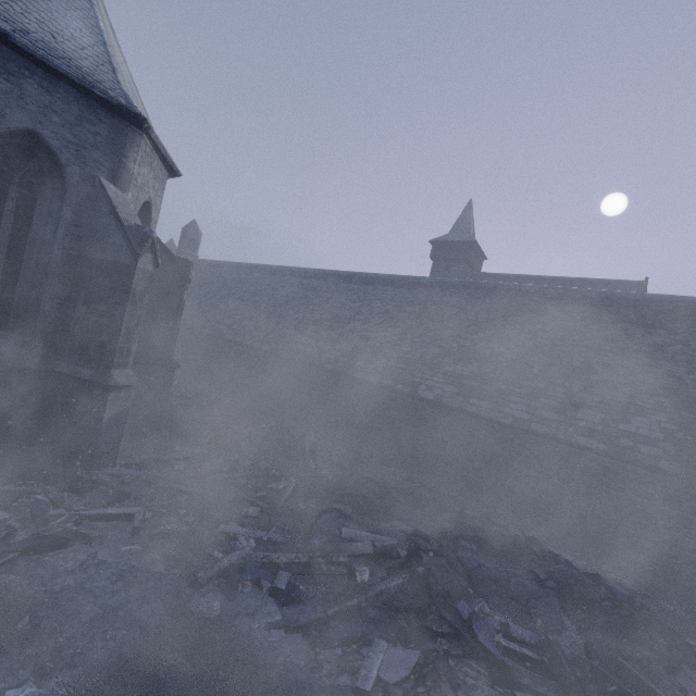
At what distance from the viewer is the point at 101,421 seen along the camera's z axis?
264 inches

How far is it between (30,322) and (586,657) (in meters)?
10.8

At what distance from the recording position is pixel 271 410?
17422mm

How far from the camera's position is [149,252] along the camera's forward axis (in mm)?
6996

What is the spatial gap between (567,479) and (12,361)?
44.5ft

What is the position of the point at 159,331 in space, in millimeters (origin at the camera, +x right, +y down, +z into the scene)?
(-5396, -482, 9953)

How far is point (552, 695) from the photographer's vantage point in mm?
4422

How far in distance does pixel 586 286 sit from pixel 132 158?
29486mm

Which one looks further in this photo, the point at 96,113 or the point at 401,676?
the point at 96,113

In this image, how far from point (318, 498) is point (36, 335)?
6850 millimetres

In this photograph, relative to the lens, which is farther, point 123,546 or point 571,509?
point 571,509

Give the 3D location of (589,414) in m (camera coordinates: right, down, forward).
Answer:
(7.40, 2.05, 10.65)

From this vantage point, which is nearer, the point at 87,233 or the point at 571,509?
the point at 87,233

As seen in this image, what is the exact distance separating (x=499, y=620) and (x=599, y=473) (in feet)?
20.8

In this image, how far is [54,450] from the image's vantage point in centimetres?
680

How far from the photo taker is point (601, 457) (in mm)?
9797

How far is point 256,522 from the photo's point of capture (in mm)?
7016

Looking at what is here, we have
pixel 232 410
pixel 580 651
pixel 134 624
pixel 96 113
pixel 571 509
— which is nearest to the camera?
pixel 134 624

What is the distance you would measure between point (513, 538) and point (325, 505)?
4.28 metres

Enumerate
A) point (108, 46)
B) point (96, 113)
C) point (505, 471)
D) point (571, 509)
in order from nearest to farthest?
1. point (96, 113)
2. point (108, 46)
3. point (571, 509)
4. point (505, 471)

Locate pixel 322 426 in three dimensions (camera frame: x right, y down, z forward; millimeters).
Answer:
(-1136, 3505, 15469)

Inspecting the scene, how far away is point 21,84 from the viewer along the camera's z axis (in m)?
5.73

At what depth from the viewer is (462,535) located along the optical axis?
7.61 m
